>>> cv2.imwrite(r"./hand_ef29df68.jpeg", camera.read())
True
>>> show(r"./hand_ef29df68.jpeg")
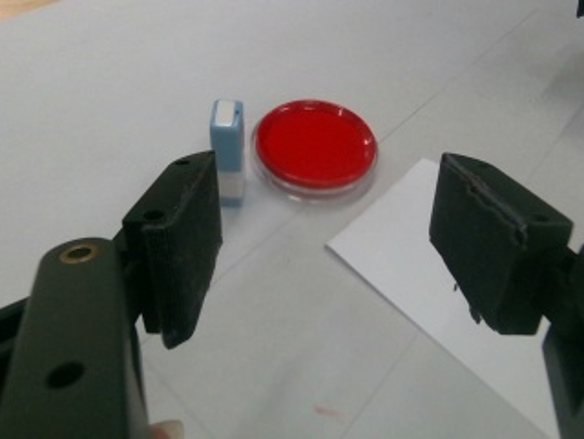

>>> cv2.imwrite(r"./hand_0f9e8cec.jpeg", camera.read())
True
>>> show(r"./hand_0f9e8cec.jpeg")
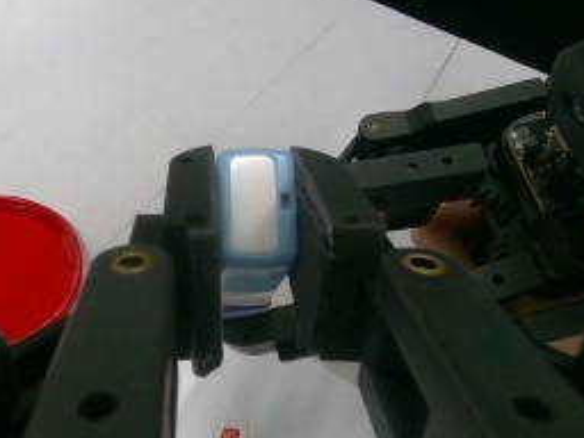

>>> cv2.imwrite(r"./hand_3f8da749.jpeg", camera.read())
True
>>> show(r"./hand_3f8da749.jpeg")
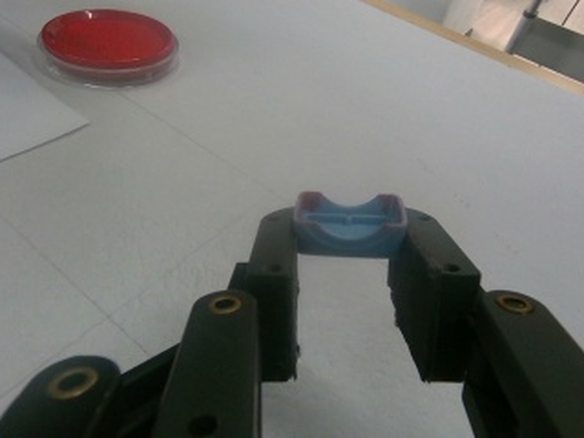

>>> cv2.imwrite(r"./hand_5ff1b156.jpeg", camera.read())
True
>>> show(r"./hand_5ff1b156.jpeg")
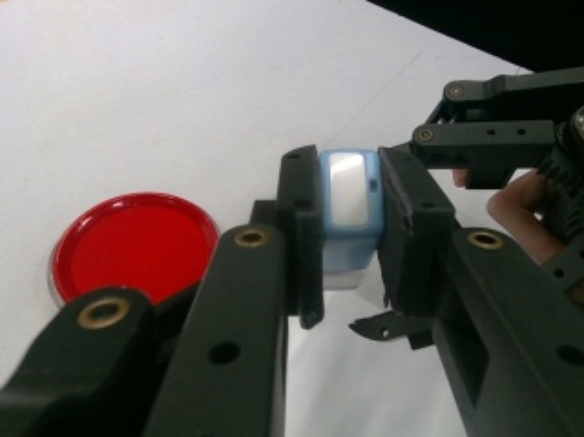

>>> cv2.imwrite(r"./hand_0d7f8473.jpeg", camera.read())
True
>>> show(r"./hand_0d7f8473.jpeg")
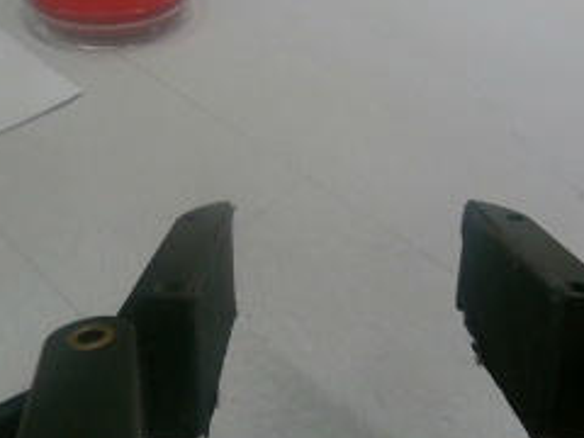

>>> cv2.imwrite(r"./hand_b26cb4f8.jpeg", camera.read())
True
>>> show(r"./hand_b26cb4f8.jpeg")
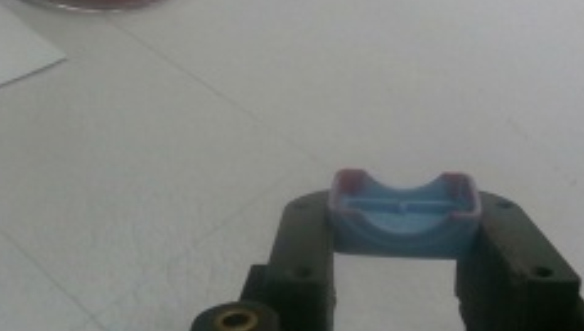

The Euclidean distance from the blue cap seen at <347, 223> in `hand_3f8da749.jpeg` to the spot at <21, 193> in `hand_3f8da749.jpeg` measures sixteen centimetres.
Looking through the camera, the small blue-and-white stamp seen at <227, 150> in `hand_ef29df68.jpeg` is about nineteen centimetres away.
